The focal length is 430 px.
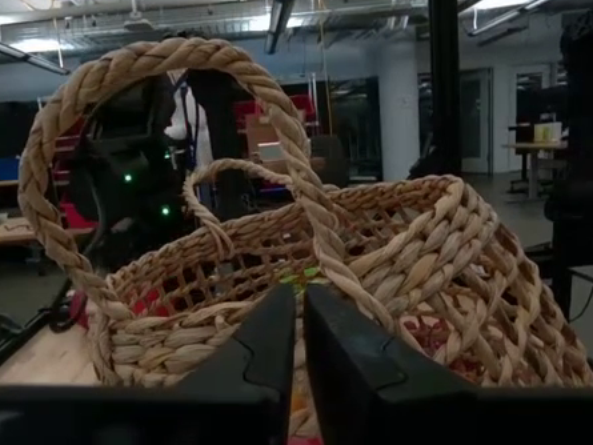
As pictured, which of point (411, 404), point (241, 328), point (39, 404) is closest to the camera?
point (39, 404)

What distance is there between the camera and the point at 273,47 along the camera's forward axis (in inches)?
189.53

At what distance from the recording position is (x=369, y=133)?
5.121 m

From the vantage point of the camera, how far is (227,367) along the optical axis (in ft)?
0.204

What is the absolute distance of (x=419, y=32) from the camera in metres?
5.009

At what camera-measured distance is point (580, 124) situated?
66.9 centimetres

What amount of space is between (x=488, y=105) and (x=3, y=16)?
17.340ft

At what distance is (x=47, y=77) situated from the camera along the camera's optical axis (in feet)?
15.457

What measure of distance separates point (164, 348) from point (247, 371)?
0.095 m

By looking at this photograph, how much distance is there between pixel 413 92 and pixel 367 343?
17.702 feet

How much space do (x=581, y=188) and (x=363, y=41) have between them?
483.8 cm

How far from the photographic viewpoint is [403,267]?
0.473 feet

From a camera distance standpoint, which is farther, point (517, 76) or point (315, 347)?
point (517, 76)

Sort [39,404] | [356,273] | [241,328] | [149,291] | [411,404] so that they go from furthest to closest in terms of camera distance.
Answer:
[149,291] > [356,273] > [241,328] > [411,404] > [39,404]

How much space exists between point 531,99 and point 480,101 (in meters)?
0.528

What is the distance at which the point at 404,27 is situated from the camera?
4970mm

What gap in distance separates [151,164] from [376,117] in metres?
4.938

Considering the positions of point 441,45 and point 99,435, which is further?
point 441,45

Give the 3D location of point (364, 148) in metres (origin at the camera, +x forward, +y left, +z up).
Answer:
(5.137, -0.779, 0.863)

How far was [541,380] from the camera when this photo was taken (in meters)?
0.166

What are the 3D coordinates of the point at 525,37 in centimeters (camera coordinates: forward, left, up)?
(514.3, -261.2, 211.4)

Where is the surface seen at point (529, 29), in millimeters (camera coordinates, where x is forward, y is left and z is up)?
(5114, -2640, 2192)

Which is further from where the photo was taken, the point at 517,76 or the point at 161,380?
the point at 517,76
